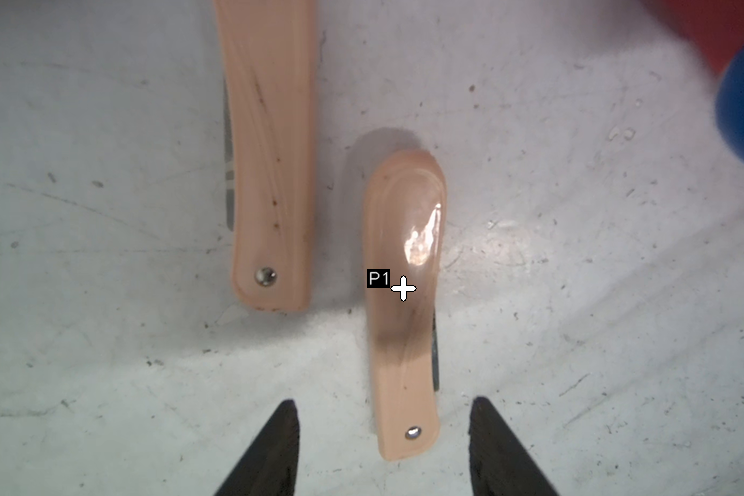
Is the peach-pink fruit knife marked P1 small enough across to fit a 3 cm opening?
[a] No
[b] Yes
b
